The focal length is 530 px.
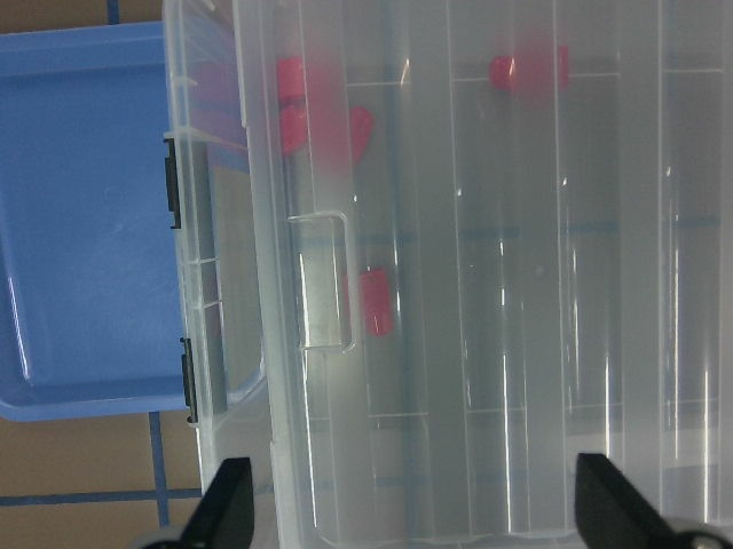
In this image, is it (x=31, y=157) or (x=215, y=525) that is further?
(x=31, y=157)

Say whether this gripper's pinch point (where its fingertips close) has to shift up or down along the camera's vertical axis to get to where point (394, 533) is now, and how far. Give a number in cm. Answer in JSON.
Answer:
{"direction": "down", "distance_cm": 19.1}

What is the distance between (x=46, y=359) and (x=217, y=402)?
25.6 cm

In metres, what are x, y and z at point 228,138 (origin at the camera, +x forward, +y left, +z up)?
(0.365, 0.097, 0.095)

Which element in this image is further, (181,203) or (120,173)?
(120,173)

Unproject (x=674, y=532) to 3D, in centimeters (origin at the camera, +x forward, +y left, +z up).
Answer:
(11.0, -6.4, -5.4)

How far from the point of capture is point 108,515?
0.510 m

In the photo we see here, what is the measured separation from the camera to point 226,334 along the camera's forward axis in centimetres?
35.2

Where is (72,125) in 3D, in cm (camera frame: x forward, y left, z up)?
(46.6, 26.1, 13.4)

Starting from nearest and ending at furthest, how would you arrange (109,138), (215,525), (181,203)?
1. (215,525)
2. (181,203)
3. (109,138)

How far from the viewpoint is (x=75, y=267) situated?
1.580 feet

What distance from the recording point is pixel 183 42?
0.301 meters

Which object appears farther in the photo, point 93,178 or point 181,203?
point 93,178

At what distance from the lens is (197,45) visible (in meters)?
0.317

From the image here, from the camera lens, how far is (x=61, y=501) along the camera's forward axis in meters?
0.510

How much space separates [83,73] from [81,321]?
22.1 centimetres

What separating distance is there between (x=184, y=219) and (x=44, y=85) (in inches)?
10.40

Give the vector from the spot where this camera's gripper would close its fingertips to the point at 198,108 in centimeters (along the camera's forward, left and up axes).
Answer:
(15.8, 11.5, 15.9)

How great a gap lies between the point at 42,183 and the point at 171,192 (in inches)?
9.31

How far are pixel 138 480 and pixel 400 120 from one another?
1.368ft

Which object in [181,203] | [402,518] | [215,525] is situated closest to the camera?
[215,525]

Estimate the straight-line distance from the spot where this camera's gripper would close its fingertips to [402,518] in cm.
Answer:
39.4

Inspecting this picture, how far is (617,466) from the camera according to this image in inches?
19.66

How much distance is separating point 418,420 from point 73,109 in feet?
1.371

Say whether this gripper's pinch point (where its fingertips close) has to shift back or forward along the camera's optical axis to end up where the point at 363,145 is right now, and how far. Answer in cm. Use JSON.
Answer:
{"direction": "forward", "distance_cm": 30.6}

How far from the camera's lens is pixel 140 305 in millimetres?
486

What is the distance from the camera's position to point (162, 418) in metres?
0.499
